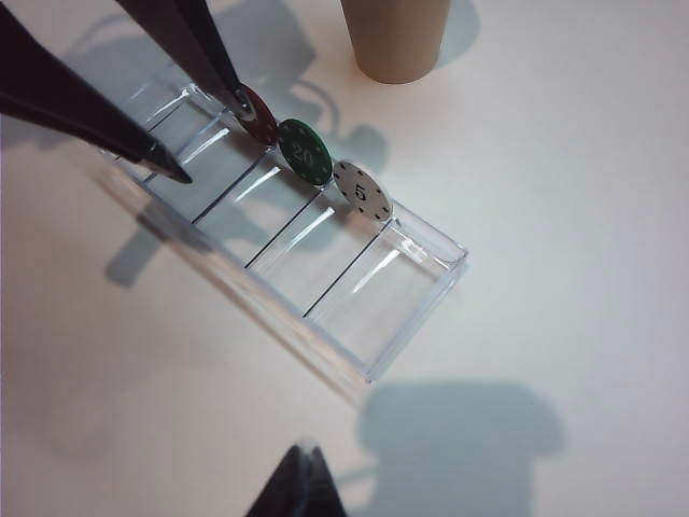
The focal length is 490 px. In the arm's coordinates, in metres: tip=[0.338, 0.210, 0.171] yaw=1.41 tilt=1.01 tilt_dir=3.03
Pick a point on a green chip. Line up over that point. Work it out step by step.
Green chip: pixel (305, 151)
Going straight down, the gripper lands at: (351, 477)
Offset right in the picture ≈ -0.026 m
Offset up in the picture ≈ 0.154 m
Picture right, in the arm's axes = (cos(yaw), sin(yaw)) = (cos(1.41), sin(1.41)) = (0.160, 0.987)
Picture up, in the arm's axes = (-sin(yaw), cos(yaw)) = (-0.987, 0.160)
Move = offset right × picture right + offset up × picture up = -0.026 × (0.160, 0.987) + 0.154 × (-0.987, 0.160) = (-0.156, -0.001) m
Goal = tip + move = (0.338, 0.210) + (-0.156, -0.001) = (0.182, 0.209) m
Distance to move = √((-0.156)² + (-0.001)²) = 0.156 m
Lined up to begin with (within 0.02 m)? 0.156 ≥ 0.02, so no
